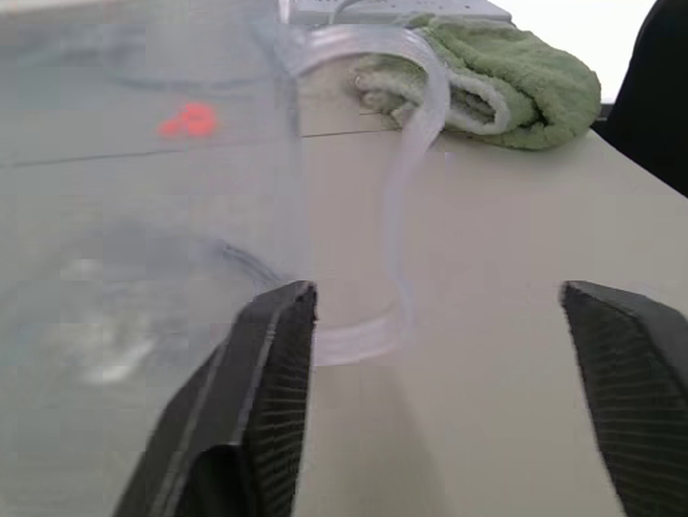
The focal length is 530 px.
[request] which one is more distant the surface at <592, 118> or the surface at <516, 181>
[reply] the surface at <592, 118>
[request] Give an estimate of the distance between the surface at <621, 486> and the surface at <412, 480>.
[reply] approx 73 mm
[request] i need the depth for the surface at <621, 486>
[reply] It's roughly 76 mm from the lens.
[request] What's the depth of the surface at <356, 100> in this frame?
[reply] Close to 339 mm.
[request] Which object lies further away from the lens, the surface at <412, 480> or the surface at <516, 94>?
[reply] The surface at <516, 94> is the farther one.
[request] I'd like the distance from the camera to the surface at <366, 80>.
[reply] Maybe 333 mm.
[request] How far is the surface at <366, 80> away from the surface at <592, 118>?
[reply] Somewhere around 148 mm.
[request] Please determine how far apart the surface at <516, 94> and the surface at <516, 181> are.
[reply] Roughly 63 mm in a straight line.
